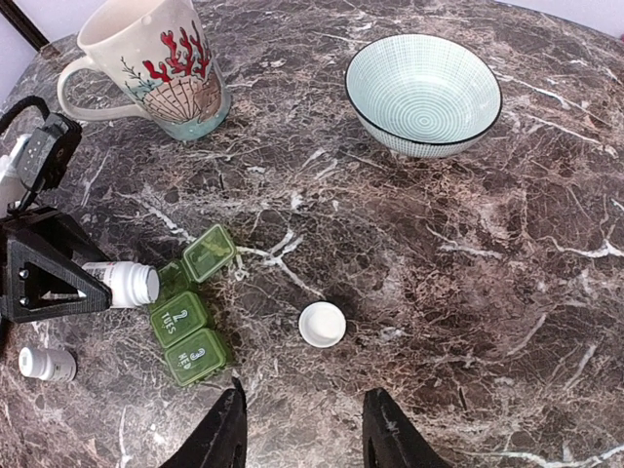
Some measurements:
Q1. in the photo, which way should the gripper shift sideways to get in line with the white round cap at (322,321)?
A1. right

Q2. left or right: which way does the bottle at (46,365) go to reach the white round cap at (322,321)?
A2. right

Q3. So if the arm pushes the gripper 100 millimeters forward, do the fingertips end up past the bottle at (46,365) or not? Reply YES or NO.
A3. YES

